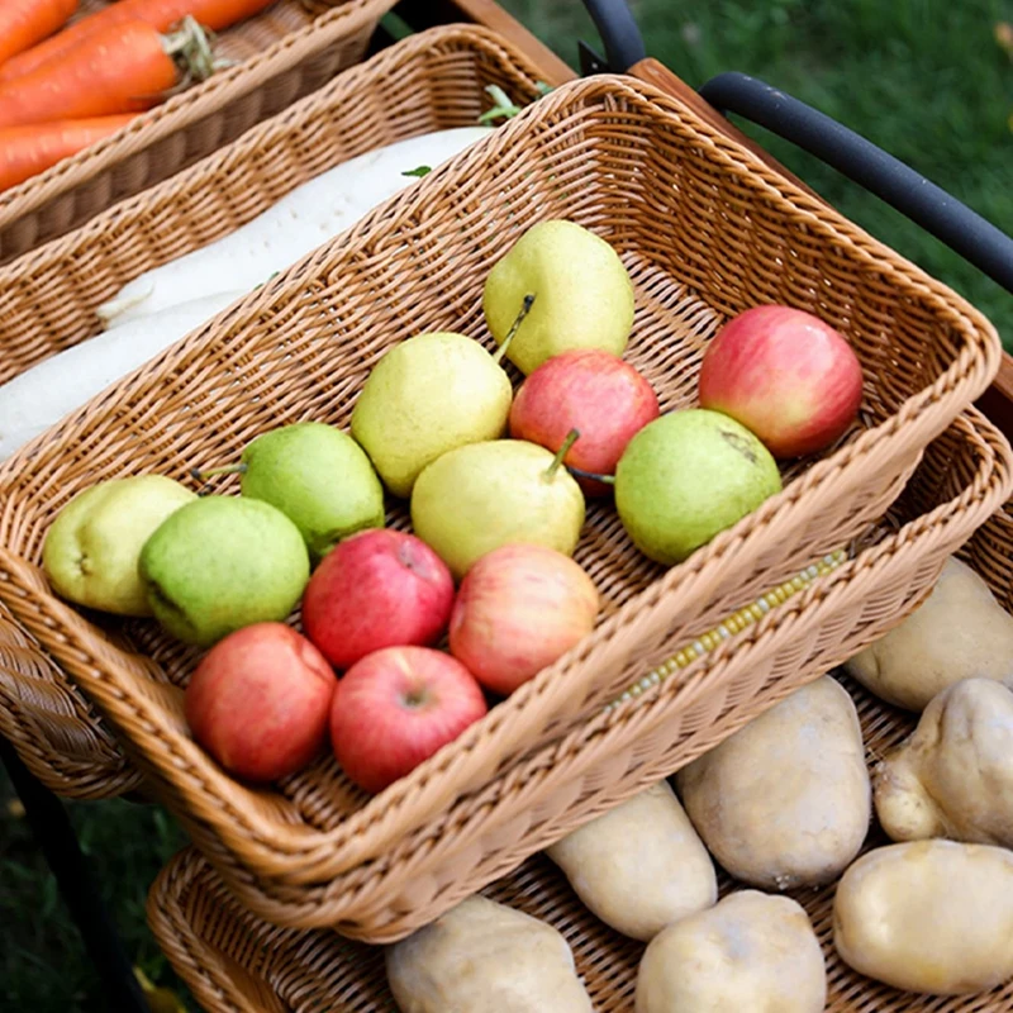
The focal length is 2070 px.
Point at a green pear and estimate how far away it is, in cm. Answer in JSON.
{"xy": [313, 483], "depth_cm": 94.1}
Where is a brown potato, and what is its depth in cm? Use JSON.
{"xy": [785, 790], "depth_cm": 95.3}
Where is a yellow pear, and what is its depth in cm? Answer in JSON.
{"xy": [497, 502], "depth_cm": 91.3}
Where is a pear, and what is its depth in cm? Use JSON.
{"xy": [431, 402], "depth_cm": 96.7}
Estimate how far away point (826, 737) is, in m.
0.970
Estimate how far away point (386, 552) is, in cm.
88.9
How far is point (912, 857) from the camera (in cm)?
93.1
